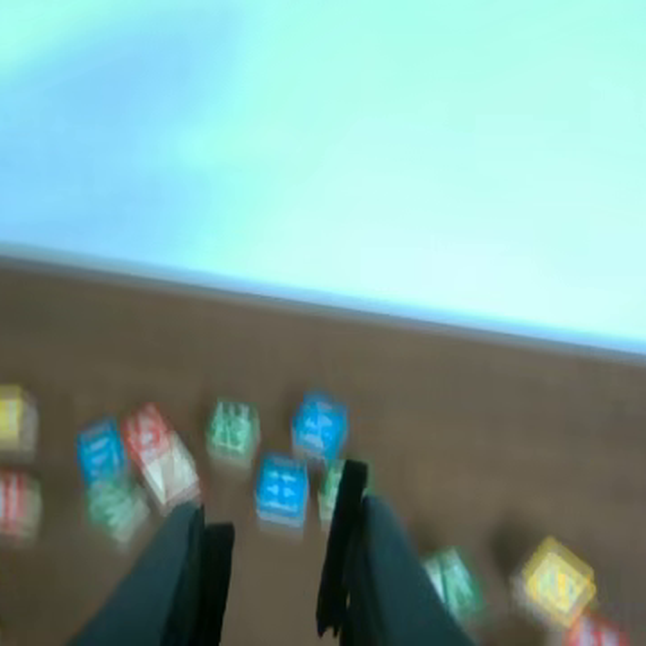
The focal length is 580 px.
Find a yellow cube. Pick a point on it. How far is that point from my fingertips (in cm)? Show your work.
Where the fingertips would meet: pixel (239, 534), depth ≈ 9.5 cm
Yellow cube: pixel (555, 585), depth ≈ 34.1 cm
Forward = object depth − fingertip depth = 34.1 − 9.5 = 24.6 cm
Right of the fingertips ≈ 18.6 cm
Down from the fingertips ≈ 12.2 cm
Distance = √(forward² + right² + down²) = √(24.6² + 18.6² + 12.2²) = 33.2 cm
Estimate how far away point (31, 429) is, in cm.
45.9
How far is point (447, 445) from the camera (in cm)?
42.2
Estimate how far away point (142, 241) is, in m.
0.49
